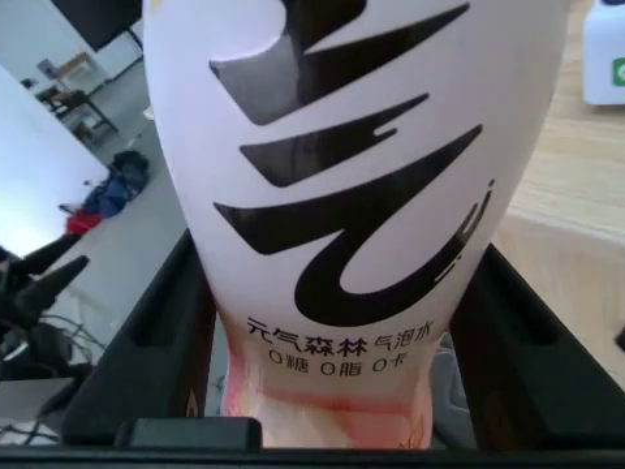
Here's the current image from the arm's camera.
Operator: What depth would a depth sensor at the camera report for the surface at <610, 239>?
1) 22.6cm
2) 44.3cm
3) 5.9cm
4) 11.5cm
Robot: 1
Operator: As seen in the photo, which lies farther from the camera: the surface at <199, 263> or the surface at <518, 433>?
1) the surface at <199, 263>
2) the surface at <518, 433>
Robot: 1
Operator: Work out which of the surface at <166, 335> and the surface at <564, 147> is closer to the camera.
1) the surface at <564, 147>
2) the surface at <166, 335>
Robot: 2
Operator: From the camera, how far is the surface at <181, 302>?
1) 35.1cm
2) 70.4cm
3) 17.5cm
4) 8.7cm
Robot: 4
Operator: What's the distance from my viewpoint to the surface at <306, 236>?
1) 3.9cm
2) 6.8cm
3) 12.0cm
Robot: 2
